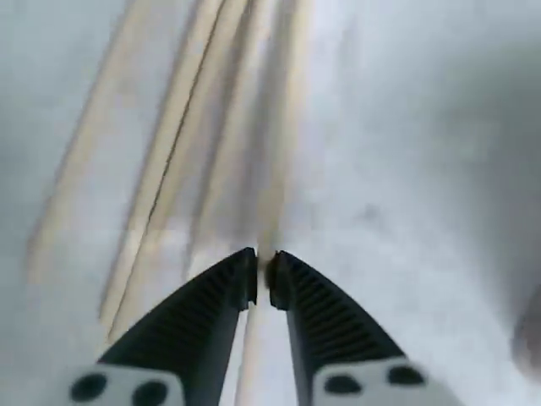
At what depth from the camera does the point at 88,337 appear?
0.557 feet

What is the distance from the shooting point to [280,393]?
17.0 centimetres

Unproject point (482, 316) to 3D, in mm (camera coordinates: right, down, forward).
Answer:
(85, 47, 151)

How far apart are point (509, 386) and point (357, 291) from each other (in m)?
0.078

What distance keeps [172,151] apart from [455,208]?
0.103 m

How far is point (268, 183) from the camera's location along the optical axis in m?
0.134

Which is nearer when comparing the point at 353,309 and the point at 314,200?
the point at 353,309

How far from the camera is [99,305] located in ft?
0.536

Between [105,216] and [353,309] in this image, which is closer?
[353,309]

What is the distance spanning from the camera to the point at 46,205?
151 mm

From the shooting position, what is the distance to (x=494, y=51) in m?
0.122

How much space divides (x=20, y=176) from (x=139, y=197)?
47 mm

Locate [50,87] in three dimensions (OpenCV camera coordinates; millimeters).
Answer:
(-76, -39, 136)

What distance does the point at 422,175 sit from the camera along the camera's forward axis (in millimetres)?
137

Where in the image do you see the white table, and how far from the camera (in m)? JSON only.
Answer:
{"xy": [406, 169], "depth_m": 0.136}

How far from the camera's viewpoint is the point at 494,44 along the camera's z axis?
0.122 meters

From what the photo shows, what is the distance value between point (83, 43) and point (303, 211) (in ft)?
0.315
